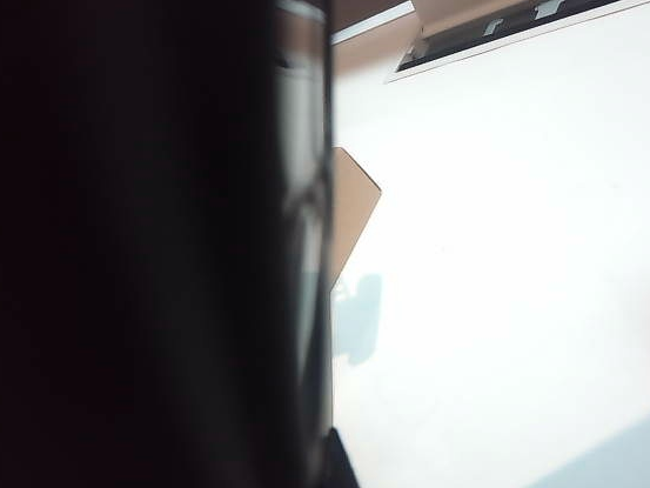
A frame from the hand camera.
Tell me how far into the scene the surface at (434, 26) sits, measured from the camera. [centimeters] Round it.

Somewhere near 67 centimeters.

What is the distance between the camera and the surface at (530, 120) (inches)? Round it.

It's roughly 17 inches from the lens.

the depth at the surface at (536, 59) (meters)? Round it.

Around 0.48 meters.

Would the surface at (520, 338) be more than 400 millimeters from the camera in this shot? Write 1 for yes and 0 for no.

0

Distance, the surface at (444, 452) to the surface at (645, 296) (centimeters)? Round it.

I get 14 centimeters.

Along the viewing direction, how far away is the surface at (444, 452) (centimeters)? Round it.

Close to 30 centimeters.

